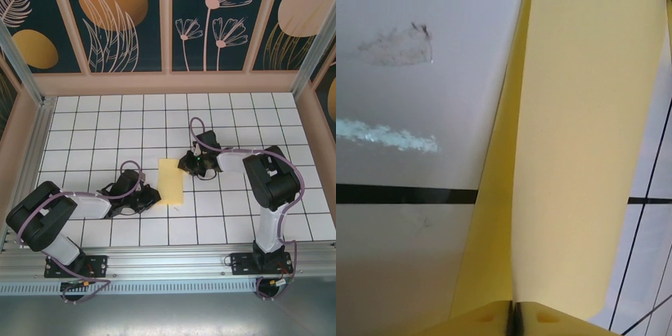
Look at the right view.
### lateral offset of the paper at (x=579, y=147) from the gripper fingers?
0.023 metres right

### Self-check: in my camera frame, up or down to aim at the paper at (x=579, y=147)?
Up

### how much further forward from fingertips to the paper at (x=579, y=147)
0.046 metres

